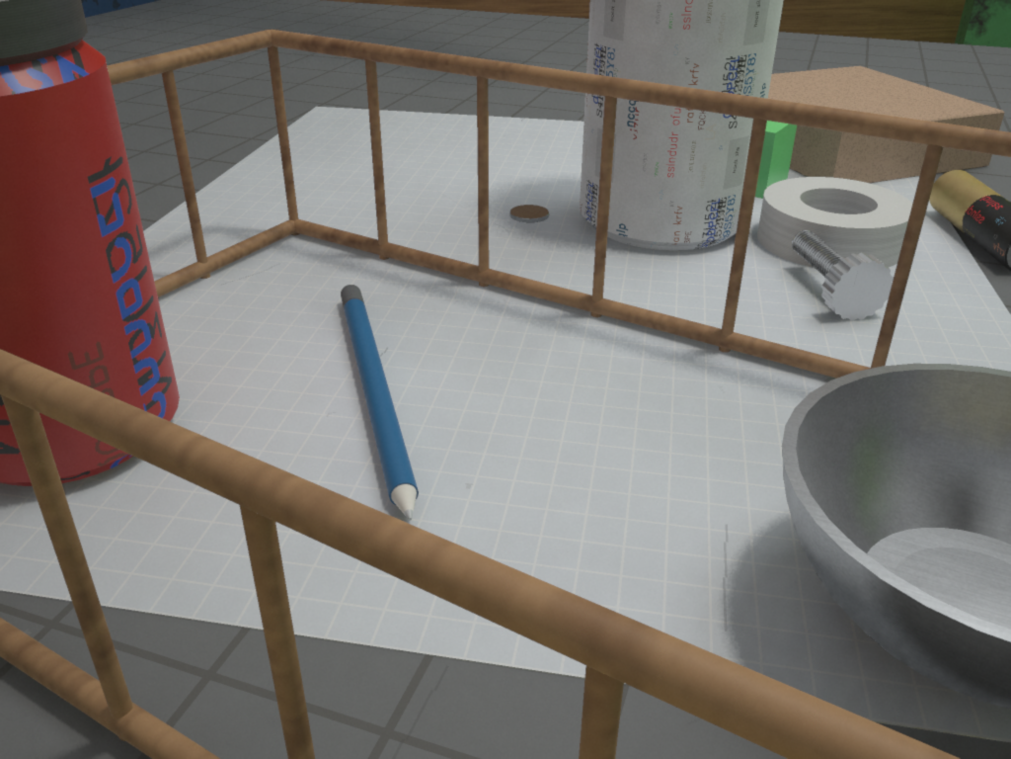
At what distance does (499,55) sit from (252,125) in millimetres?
251

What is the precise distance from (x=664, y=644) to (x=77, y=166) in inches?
7.29

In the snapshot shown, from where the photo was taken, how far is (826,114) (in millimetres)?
256

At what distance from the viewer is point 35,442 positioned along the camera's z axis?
5.47 inches

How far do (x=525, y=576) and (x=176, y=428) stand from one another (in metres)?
0.05

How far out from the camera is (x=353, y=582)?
0.701ft

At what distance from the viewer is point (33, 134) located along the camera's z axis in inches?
7.81

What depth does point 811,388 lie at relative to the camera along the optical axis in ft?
0.95

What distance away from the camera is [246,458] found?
4.43 inches

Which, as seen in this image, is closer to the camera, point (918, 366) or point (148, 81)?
point (918, 366)

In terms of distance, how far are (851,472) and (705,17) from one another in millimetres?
190

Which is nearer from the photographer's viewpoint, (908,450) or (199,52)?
(908,450)

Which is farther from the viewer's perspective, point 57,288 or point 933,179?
point 933,179

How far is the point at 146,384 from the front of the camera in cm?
24.6

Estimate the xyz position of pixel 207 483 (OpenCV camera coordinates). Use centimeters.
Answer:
(-3.8, 1.3, 11.2)

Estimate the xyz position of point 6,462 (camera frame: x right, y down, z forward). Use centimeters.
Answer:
(-13.0, 2.1, 23.2)

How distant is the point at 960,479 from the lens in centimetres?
22.8

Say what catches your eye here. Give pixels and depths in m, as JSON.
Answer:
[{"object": "battery", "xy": [975, 211], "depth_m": 0.383}]
